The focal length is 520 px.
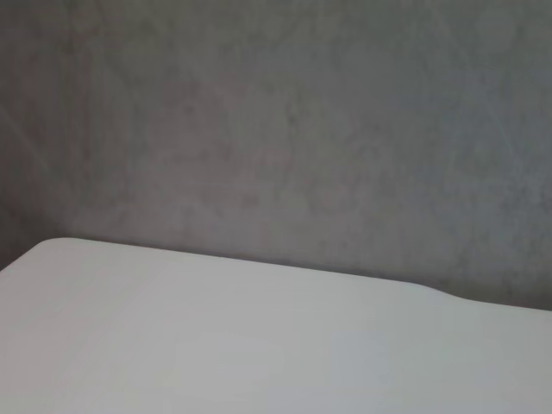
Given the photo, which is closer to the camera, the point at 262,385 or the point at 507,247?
the point at 262,385

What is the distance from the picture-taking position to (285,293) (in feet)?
1.661

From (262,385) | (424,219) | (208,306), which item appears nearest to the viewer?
(262,385)

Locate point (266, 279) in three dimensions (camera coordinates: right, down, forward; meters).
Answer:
(-0.003, 0.072, 0.532)

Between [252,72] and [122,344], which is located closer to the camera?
[122,344]

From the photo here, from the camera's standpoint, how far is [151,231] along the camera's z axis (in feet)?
1.872

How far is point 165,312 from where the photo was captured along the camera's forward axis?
1.480ft

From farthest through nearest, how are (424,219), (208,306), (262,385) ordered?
(424,219)
(208,306)
(262,385)

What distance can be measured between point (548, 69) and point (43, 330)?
0.498 meters

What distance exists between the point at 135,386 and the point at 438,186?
0.345 m

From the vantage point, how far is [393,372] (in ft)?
1.324

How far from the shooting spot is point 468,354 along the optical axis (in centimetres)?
43.6

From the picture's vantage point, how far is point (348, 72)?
0.505 metres

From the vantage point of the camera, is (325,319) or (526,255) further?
(526,255)

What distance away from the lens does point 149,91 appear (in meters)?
0.519

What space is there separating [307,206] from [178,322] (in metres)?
0.185

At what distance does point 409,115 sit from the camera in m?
0.514

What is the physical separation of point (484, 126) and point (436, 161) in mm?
55

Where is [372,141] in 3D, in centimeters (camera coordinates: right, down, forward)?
(10.1, -6.8, 52.3)

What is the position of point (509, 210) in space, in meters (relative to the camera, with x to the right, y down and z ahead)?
(0.242, 0.001, 0.536)

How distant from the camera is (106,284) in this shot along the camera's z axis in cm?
48.7

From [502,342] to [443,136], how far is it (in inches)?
7.82

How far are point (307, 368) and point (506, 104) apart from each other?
31.7cm
